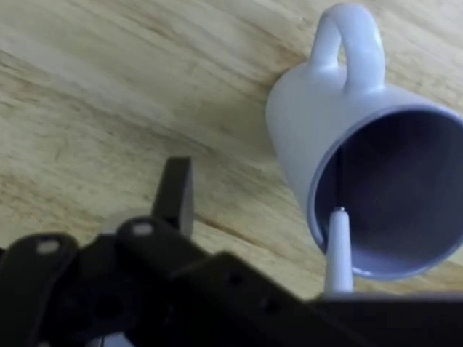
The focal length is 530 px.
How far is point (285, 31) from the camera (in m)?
0.331
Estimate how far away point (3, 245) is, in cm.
34.4
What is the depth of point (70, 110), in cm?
32.4
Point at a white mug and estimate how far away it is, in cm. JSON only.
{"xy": [383, 155], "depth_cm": 31.7}
